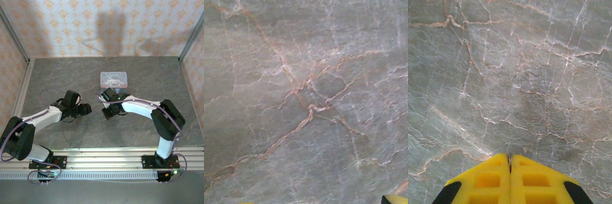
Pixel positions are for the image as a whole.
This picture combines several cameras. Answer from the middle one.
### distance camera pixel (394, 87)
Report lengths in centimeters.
approx. 18 cm

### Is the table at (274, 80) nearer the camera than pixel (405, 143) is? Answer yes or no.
yes

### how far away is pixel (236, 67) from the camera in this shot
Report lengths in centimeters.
approx. 12 cm

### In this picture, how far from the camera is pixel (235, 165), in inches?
approx. 5 in

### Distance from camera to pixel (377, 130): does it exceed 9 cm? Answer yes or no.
yes

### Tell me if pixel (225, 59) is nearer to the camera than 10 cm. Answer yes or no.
no

